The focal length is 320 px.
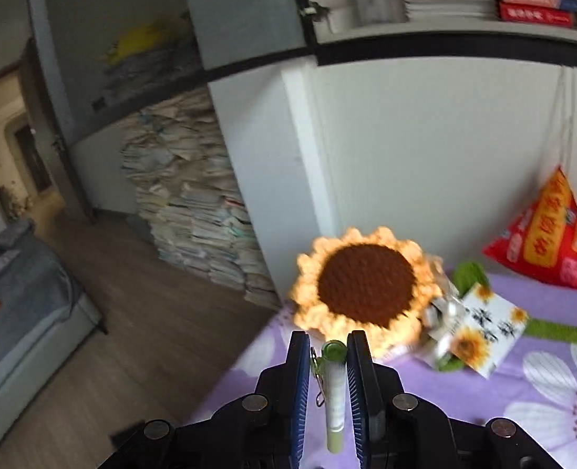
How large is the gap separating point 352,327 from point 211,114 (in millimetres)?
768

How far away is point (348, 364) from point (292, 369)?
26mm

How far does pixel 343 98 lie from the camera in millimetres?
631

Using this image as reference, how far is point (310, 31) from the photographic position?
1.915 feet

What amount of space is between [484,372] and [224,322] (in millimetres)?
1094

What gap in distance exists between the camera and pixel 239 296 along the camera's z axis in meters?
1.36

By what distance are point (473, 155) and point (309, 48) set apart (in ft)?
1.29

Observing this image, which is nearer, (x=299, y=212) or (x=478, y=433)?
(x=478, y=433)

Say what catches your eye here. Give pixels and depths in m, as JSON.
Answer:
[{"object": "pale green pen", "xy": [334, 396], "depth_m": 0.122}]

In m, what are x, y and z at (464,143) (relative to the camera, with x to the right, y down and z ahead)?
(0.329, -0.180, 0.533)

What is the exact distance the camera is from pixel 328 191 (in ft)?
2.60

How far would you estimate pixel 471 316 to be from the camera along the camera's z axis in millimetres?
345

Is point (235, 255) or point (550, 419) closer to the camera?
point (550, 419)

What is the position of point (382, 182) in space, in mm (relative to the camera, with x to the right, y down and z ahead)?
(207, -118, 692)

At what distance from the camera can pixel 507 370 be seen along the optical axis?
293mm

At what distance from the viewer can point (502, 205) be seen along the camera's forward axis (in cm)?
54.8

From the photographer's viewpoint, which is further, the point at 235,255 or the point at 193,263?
the point at 193,263

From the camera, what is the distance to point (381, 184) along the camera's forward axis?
0.70 metres
